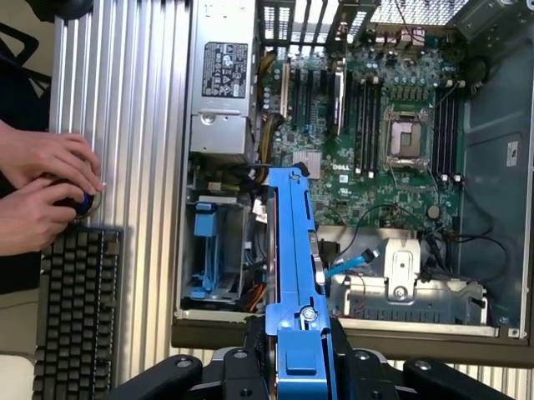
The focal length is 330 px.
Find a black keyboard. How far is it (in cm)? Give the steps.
Position in the image: (80, 262)
Edges: (38, 312), (114, 317)
Size in the image = √((114 − 38)² + (317 − 312)²) = 76 px
Real size ≈ 12.2 cm
Distance = focal length × real size ÷ size in the image = 330 × 12.2 ÷ 76 = 53.0 cm
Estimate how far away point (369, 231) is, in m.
0.54
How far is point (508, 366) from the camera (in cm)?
37.5
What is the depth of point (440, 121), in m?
0.52
